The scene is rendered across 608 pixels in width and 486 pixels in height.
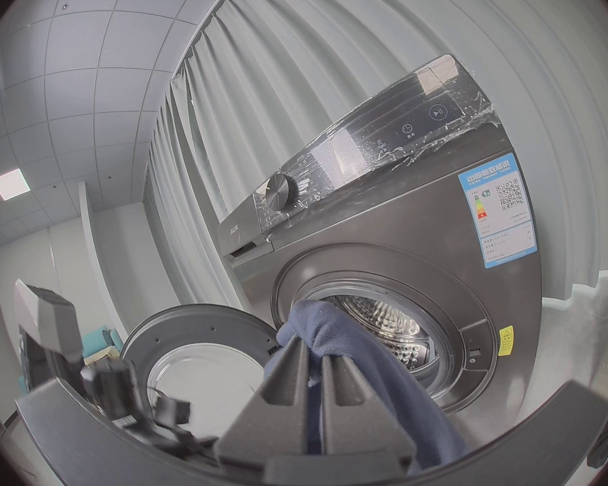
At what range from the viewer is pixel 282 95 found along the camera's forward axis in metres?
0.80

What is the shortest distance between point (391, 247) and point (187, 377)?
1.562 ft

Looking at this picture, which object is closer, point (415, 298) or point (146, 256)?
point (415, 298)

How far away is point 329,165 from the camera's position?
9.12 inches

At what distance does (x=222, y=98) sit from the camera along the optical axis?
1.03 metres

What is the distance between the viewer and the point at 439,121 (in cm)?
13.6

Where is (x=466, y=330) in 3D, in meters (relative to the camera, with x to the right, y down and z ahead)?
(0.222, 0.125, 0.190)

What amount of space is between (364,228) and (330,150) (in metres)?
0.11

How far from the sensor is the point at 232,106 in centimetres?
98.1

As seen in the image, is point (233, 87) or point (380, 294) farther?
point (233, 87)

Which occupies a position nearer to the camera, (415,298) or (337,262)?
(415,298)

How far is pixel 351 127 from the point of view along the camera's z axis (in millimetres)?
202

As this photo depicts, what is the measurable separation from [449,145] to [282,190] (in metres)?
0.23

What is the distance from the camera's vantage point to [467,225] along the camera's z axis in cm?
15.8

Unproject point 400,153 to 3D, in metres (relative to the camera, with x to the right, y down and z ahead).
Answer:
(0.102, -0.094, 0.170)

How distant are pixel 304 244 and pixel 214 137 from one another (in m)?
1.34

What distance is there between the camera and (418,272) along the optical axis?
0.21 m

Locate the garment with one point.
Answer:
[388,370]
